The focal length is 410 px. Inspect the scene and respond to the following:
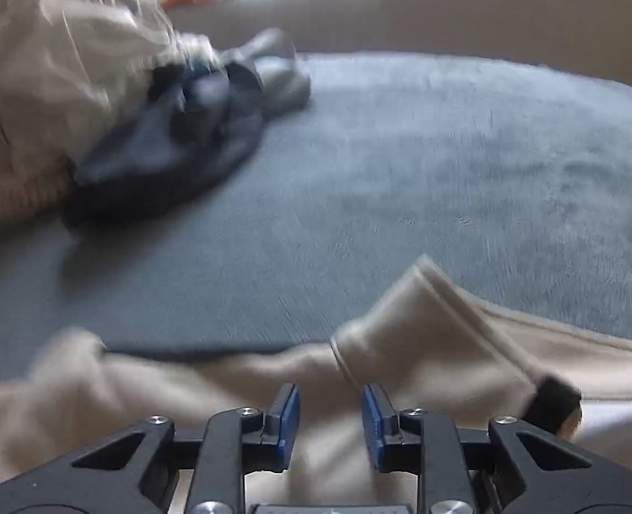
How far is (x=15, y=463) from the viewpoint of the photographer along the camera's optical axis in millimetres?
124

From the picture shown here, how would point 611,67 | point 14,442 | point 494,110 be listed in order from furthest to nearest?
point 611,67, point 494,110, point 14,442

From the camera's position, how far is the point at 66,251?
0.972 feet

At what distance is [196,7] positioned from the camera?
49.18 inches

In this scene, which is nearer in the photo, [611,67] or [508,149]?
[508,149]

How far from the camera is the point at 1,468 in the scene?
115 mm

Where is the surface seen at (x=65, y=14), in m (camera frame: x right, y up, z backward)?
(-0.307, 0.306, -0.371)

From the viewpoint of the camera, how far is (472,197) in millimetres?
302

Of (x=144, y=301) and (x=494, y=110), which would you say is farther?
(x=494, y=110)

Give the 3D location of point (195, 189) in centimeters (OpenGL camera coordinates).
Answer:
(-10.0, 5.7, -33.1)

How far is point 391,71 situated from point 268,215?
1.465 ft

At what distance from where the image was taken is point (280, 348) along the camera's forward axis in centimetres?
19.3

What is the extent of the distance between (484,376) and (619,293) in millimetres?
157

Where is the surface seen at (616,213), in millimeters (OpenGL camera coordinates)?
(250, 43, -277)

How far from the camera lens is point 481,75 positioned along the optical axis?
1.984 ft

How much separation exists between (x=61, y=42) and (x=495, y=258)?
0.504m

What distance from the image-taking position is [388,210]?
0.967ft

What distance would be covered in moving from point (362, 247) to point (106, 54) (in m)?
0.395

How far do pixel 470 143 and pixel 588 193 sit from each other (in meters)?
0.130

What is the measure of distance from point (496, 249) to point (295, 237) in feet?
0.439

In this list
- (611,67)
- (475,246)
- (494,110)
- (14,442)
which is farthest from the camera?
(611,67)

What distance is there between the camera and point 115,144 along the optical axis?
1.027 ft
